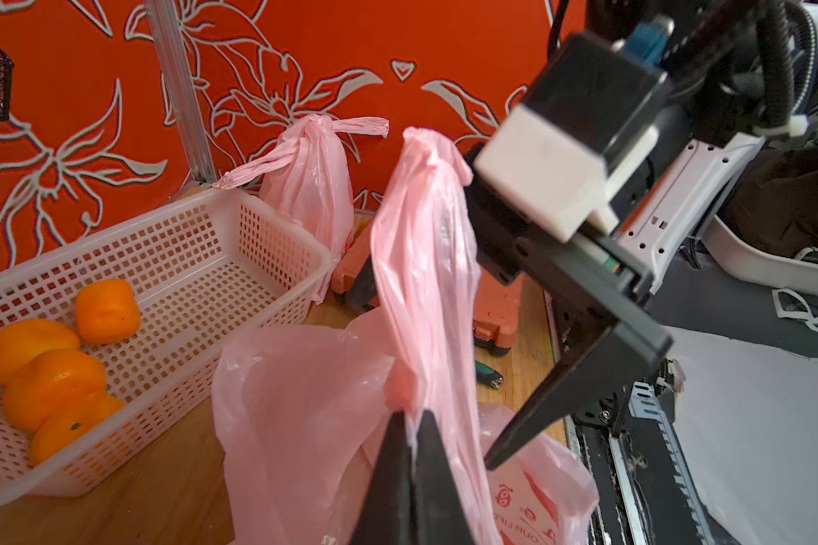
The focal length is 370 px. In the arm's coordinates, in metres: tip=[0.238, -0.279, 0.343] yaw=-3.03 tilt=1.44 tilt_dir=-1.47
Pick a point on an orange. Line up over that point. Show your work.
Orange: at (95, 406)
Going straight down, the gripper lands at: (412, 429)
Error right in the picture ~ -0.296 m
Error up in the picture ~ 0.150 m
Picture right, in the arm's axes = (cos(yaw), sin(yaw)) = (cos(-3.03), sin(-3.03)) = (-0.994, -0.111)
Picture up, in the arm's axes = (-sin(yaw), cos(yaw)) = (0.111, -0.994)
Move = error right * picture right + error up * picture up = -0.296 * (-0.994, -0.111) + 0.150 * (0.111, -0.994) = (0.311, -0.116) m
New position = tip + move = (0.238, -0.279) + (0.311, -0.116) = (0.549, -0.395) m
Length of the move = sqrt(0.311**2 + (-0.116)**2) = 0.332 m
Lined up to begin with (within 0.02 m)? 0.332 >= 0.02, so no
